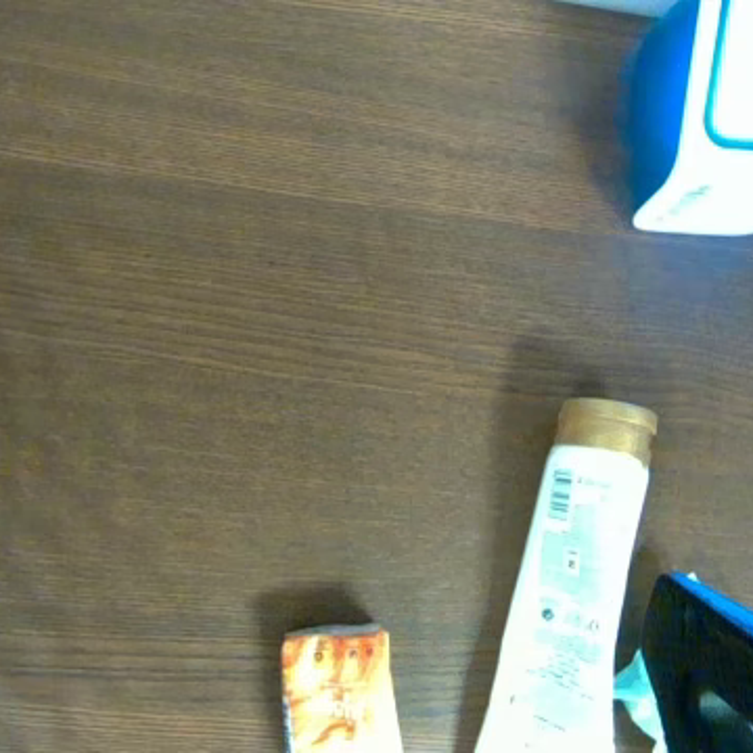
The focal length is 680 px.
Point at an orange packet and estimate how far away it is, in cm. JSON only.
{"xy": [341, 720], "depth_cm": 32.7}
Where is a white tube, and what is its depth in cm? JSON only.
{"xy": [551, 703], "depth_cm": 33.9}
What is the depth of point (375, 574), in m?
0.364
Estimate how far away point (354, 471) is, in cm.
37.0
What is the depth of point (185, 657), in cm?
34.8
